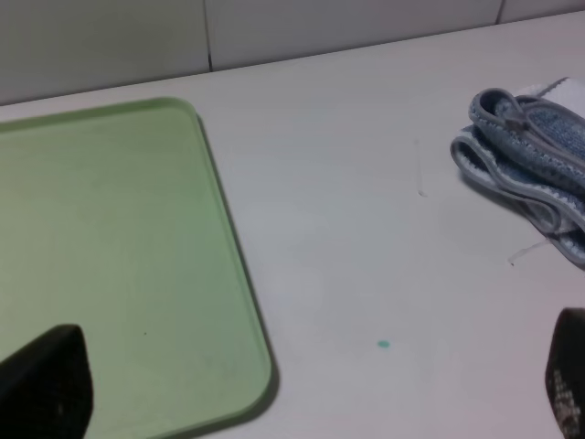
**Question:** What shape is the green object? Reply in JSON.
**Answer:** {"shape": "rectangle with rounded corners"}

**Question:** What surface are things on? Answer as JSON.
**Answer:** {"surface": "white tabletop"}

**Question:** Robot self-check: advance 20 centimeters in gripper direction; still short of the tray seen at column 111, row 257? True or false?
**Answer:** true

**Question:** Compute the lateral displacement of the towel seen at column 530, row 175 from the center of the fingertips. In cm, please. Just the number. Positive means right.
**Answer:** 20.9

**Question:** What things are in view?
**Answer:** A green tray and a folded blue-grey cloth

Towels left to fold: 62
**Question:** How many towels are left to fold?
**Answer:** There are 62 towels left to fold.

